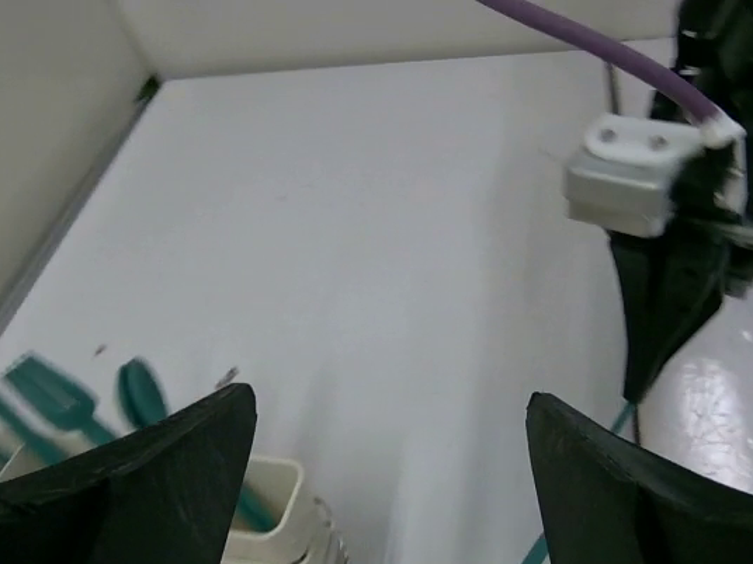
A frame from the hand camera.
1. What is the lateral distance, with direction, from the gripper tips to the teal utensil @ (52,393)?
185 mm left.
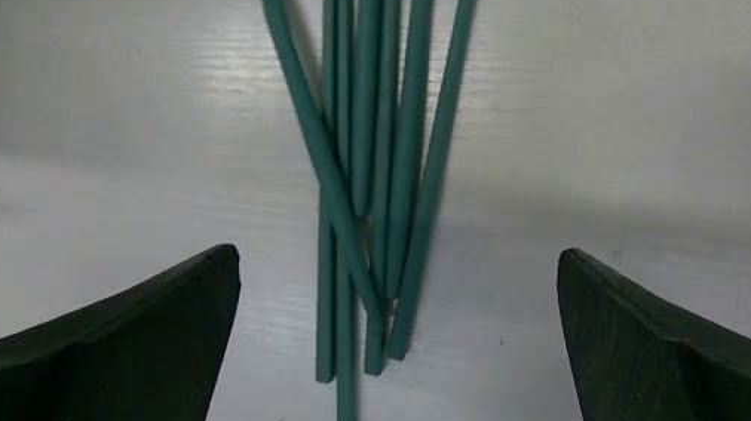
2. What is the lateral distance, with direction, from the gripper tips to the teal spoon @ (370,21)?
12 mm left.
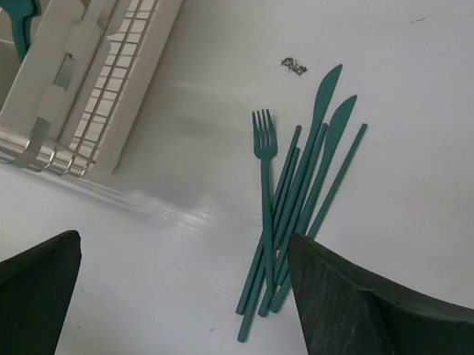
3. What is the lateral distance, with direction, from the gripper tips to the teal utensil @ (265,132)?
74 mm right.
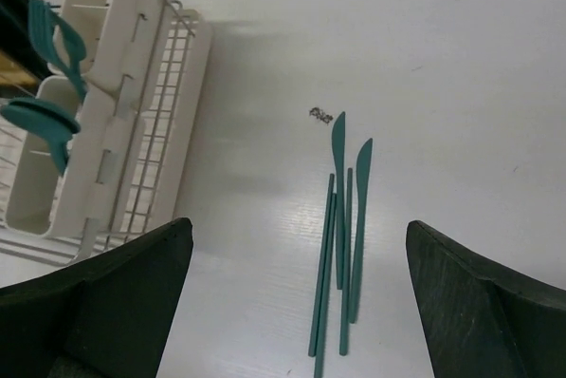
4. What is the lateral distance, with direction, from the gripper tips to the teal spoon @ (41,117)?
165 mm left.
